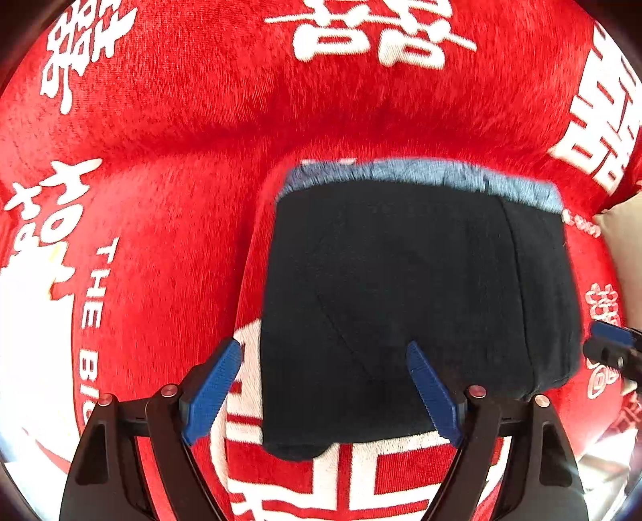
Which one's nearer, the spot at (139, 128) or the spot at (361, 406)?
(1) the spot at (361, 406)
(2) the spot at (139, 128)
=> (1)
